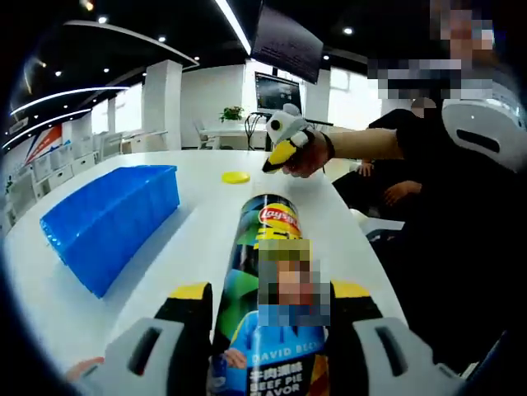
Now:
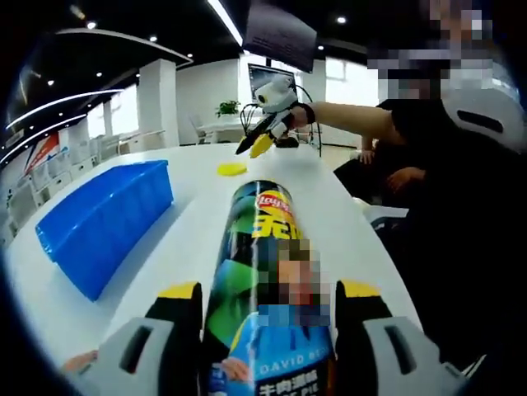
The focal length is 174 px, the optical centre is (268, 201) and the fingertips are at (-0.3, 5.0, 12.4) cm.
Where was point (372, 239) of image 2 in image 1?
[367, 250]
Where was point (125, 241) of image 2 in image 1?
[132, 242]
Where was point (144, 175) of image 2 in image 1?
[153, 179]
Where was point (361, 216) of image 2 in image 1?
[357, 228]
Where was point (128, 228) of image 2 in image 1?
[135, 230]
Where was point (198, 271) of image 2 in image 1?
[204, 275]
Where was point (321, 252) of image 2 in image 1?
[321, 263]
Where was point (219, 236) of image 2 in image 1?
[229, 244]
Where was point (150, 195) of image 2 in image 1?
[158, 199]
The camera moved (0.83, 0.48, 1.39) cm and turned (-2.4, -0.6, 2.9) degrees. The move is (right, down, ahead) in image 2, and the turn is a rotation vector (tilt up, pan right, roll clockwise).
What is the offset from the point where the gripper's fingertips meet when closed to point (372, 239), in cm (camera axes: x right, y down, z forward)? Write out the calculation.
In image 1: (367, 250)
Lens distortion: too large to triangulate
Depth by eye ~ 19.1 cm
Right of the camera ~ 13.4 cm
Down from the camera ~ 5.0 cm
Offset = (right, down, depth) - fingertips = (13.4, 5.0, 19.1) - (-0.3, 5.0, 12.4) = (13.7, 0.0, 6.7) cm
Between the fingers? no
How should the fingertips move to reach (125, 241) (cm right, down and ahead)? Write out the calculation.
In image 1: (132, 242)
Lens distortion: too large to triangulate
Depth by eye ~ 15.3 cm
Right of the camera ~ -17.4 cm
Down from the camera ~ 4.9 cm
Offset = (right, down, depth) - fingertips = (-17.4, 4.9, 15.3) - (-0.3, 5.0, 12.4) = (-17.1, -0.1, 2.9) cm
Between the fingers? no
